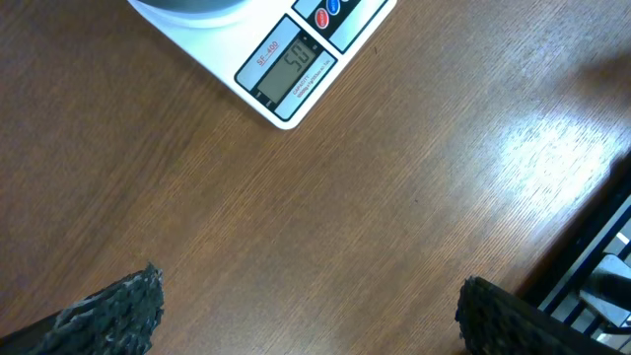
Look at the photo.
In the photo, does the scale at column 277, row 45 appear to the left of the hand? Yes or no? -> yes
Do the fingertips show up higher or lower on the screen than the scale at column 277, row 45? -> lower
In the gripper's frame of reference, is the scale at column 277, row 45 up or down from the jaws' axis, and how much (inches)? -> 2.2 in up
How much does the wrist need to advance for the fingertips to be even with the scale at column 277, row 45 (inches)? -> 8.1 in
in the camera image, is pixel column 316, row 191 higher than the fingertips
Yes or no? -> yes
